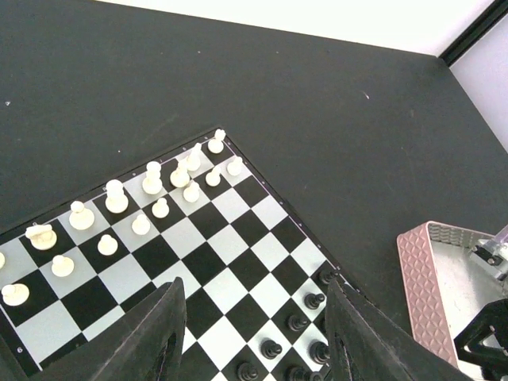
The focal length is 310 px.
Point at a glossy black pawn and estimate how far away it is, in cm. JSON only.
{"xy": [271, 349], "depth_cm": 26.9}
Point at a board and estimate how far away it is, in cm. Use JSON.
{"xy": [248, 261], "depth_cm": 31.1}
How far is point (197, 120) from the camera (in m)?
0.395
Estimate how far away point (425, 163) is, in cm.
51.4
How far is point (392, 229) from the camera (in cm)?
41.9
